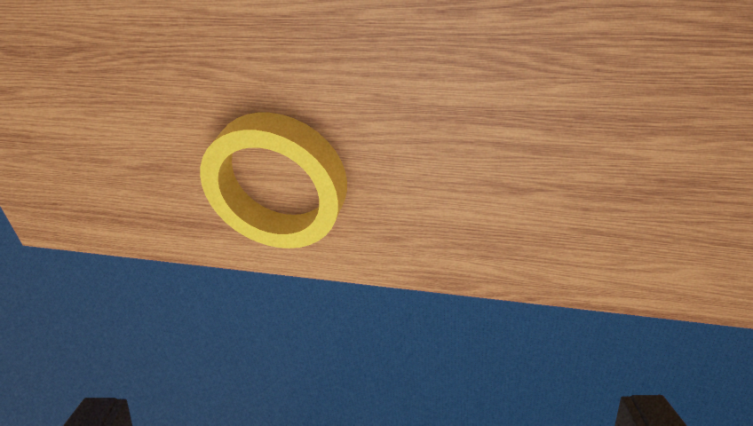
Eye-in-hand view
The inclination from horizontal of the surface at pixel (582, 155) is 0°.
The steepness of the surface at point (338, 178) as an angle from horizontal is 90°.
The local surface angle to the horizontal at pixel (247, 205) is 90°.
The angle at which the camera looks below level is 49°.
